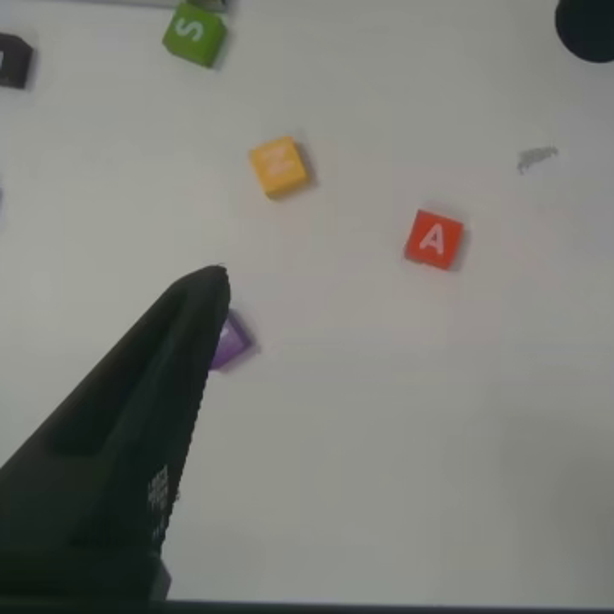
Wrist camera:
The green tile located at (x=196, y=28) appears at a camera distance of 35 cm.
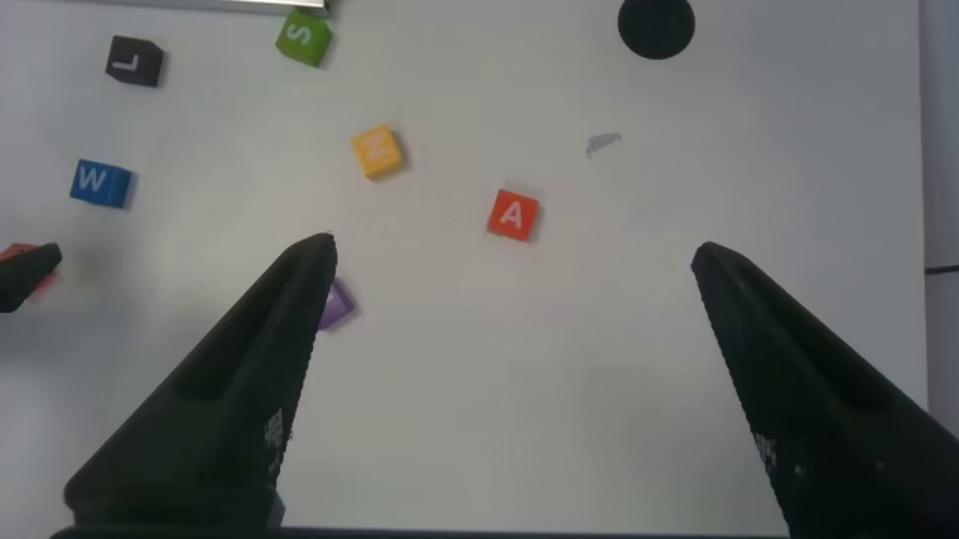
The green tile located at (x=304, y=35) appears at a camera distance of 35 cm.
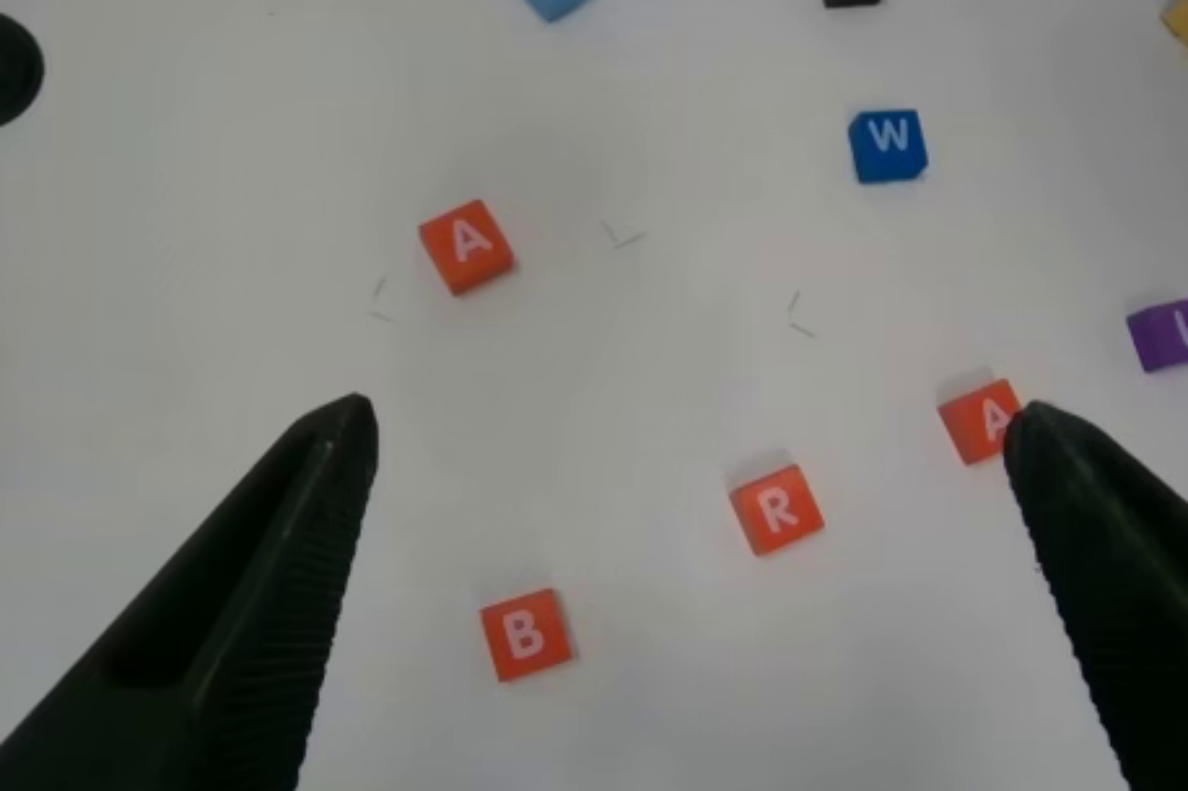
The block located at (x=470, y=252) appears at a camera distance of 35 cm.
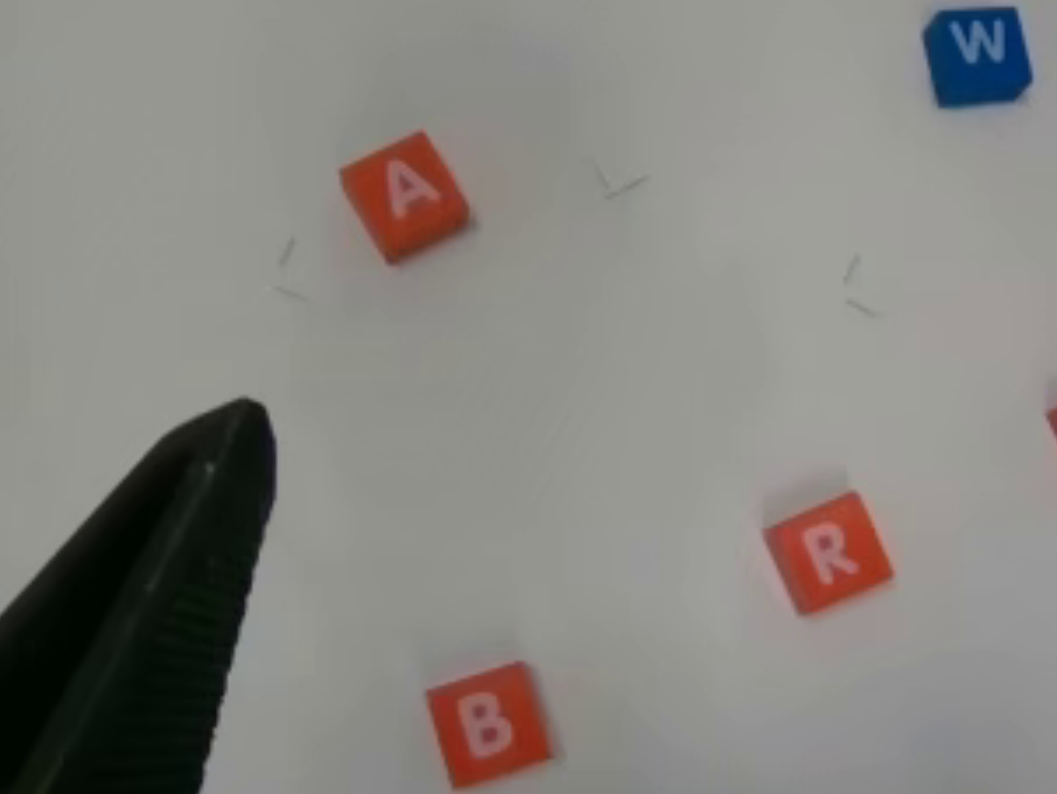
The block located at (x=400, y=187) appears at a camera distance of 35 cm.
